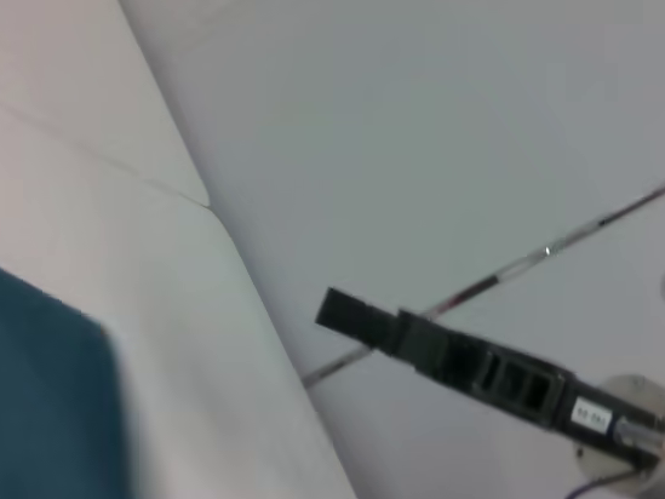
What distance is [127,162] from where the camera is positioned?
22.75 inches

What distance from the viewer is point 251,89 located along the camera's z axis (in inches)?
29.63

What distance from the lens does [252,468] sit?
0.485 m

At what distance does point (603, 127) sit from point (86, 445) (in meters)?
0.518

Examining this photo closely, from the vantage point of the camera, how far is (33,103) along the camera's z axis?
1.563ft

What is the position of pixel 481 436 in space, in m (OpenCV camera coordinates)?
(0.130, 0.163, 0.648)

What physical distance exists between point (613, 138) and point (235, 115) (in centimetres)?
36.2

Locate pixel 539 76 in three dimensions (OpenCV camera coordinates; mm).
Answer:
(187, -156, 670)

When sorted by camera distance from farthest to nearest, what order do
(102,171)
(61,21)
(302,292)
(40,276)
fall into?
(302,292), (61,21), (102,171), (40,276)

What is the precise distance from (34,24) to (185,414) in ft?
1.036

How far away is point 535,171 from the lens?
660 millimetres

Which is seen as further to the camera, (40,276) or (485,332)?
(485,332)

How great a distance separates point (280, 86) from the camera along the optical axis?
0.744 m

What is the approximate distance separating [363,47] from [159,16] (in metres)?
0.235

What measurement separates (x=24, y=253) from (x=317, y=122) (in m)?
0.400

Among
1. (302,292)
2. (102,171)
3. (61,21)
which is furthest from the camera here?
(302,292)

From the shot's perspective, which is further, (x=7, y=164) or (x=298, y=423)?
(x=298, y=423)

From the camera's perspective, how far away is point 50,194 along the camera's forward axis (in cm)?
43.3

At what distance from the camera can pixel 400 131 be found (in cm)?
70.1

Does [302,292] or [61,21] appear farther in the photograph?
[302,292]

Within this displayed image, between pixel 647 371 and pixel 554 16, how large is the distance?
12.69 inches

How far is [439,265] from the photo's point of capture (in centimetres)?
67.5

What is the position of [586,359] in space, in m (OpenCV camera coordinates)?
(0.215, 0.093, 0.632)
